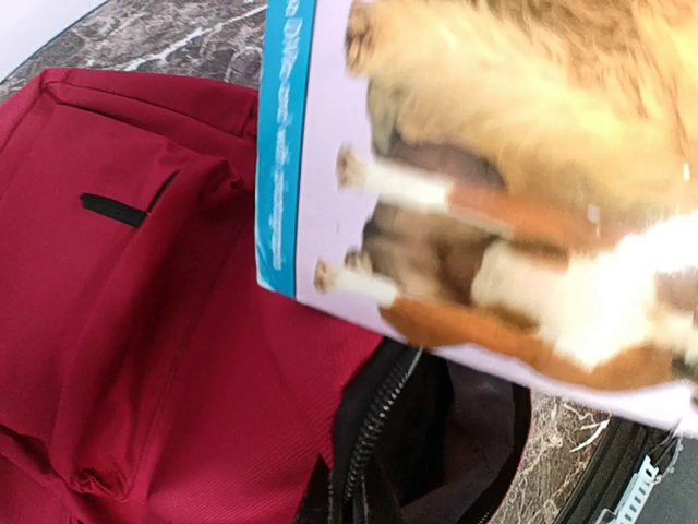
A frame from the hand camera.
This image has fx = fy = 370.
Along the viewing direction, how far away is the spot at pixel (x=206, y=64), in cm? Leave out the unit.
29.8

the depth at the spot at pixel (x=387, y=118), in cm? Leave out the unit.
6.7

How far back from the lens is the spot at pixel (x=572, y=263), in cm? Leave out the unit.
6.0

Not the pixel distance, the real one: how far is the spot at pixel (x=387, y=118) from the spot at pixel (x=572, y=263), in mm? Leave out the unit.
44

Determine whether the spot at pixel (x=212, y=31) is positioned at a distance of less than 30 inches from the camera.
Yes

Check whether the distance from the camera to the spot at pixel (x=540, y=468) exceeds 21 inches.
No

